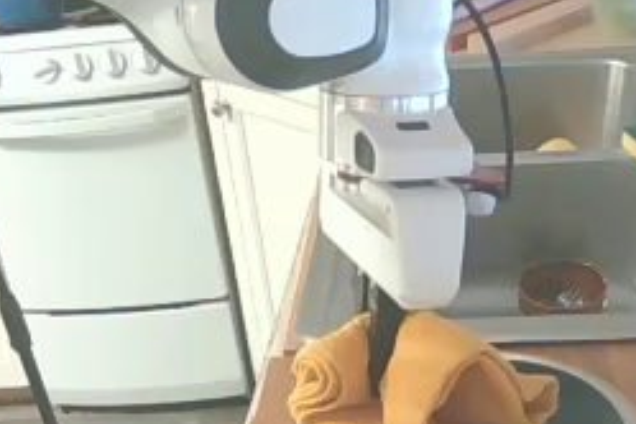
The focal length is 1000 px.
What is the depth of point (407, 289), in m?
0.625
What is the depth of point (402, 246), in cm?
61.5
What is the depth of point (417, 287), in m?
0.624
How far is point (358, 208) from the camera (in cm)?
70.5
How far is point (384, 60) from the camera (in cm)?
62.6
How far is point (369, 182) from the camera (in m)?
0.642
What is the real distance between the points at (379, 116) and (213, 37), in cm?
12.0
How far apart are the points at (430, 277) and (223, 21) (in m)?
0.195
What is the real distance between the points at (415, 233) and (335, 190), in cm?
15.9
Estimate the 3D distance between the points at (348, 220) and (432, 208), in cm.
12.7
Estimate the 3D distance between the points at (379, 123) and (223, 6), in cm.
12.5
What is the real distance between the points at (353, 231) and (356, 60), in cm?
15.1
